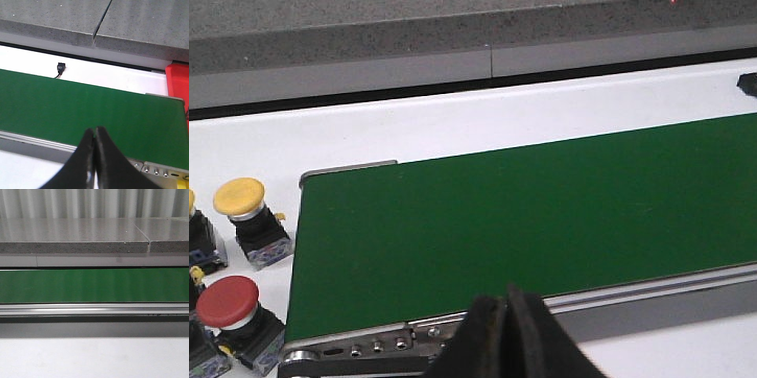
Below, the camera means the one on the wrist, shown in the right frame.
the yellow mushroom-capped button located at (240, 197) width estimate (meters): 0.038
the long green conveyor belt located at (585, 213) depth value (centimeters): 38.9
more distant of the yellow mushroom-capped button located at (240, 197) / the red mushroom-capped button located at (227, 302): yellow mushroom-capped button
